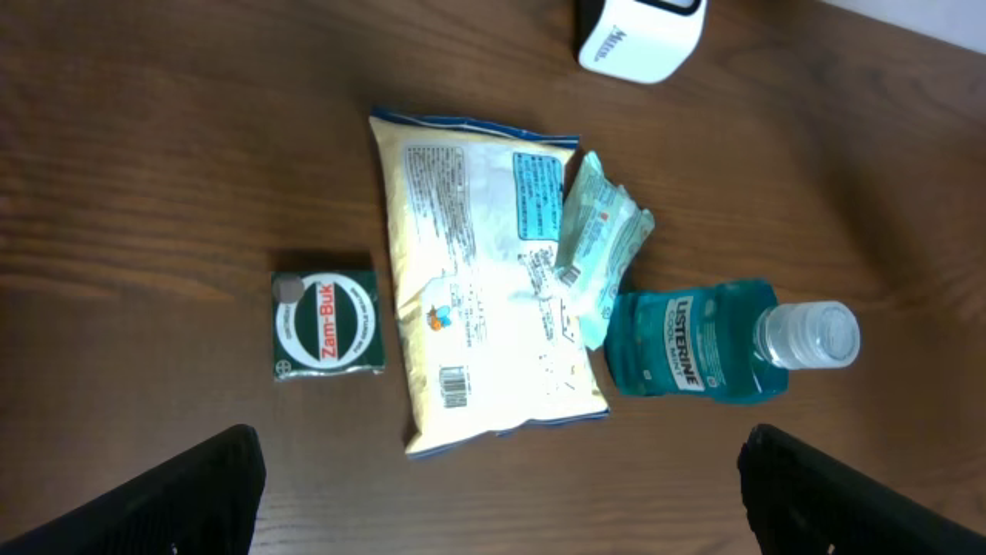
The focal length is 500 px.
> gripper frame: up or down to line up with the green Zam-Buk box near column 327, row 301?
down
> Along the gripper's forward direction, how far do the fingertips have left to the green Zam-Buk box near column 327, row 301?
19 cm
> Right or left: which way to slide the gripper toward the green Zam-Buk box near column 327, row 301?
left
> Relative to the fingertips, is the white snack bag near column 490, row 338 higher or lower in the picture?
higher
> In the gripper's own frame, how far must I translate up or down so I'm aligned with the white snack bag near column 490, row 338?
10 cm down
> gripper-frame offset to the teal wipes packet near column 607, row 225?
8 cm to the right, 5 cm down and 27 cm forward
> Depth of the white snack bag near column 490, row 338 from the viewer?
31 cm
